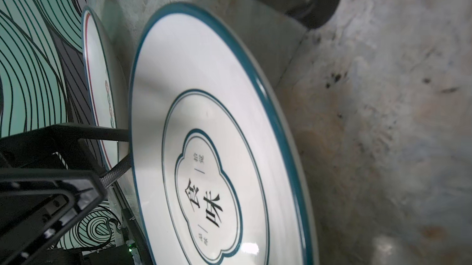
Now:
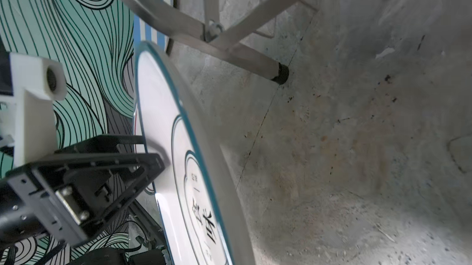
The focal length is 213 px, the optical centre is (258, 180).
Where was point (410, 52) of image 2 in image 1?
out of view
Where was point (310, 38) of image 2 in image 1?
out of view
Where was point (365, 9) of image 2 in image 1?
out of view
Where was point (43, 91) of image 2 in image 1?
out of view
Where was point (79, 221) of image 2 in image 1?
moved
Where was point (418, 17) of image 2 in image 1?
out of view
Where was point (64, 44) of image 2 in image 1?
out of view
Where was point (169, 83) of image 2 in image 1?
moved
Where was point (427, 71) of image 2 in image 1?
out of view
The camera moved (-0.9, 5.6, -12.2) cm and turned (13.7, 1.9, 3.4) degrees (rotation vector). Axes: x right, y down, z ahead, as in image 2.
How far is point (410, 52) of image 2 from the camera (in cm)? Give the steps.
Same point in image 1: out of view, so can't triangulate
Depth by eye ≈ 13.2 cm
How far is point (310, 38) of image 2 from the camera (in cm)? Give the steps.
Same point in image 1: out of view, so can't triangulate
Depth by eye ≈ 18.0 cm
